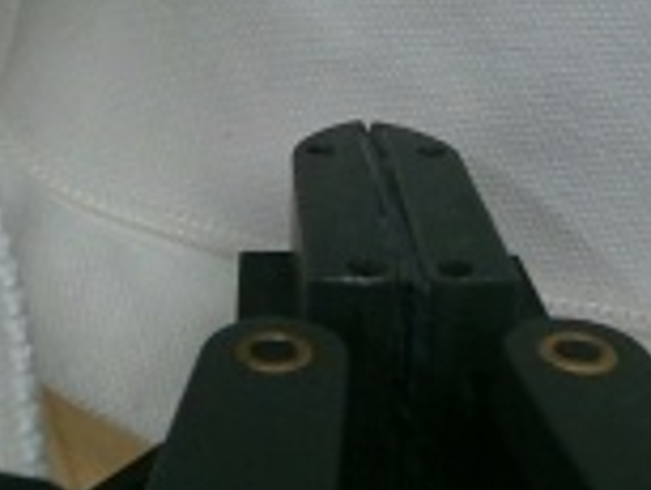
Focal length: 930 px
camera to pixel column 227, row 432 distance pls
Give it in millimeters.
64mm
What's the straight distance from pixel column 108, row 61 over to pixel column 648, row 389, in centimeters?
8.7cm
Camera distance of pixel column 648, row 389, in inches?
2.7in
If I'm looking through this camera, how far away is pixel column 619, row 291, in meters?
0.099m
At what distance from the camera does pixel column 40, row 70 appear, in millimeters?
123mm
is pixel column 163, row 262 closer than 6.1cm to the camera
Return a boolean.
false
